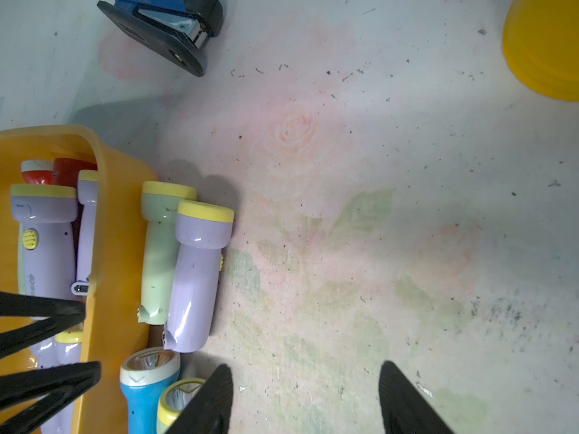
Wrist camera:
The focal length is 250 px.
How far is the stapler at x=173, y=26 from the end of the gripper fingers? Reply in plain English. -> The straight-line distance between the gripper tips and the stapler at x=173, y=26 is 12.1 inches.
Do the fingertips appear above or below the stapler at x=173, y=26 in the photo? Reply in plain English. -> The fingertips appear below the stapler at x=173, y=26 in the photo.
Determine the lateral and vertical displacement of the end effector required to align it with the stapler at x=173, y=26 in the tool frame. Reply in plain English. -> The in-plane displacement from the gripper axis to the stapler at x=173, y=26 amounts to 5.0 inches to the left and 5.7 inches up.
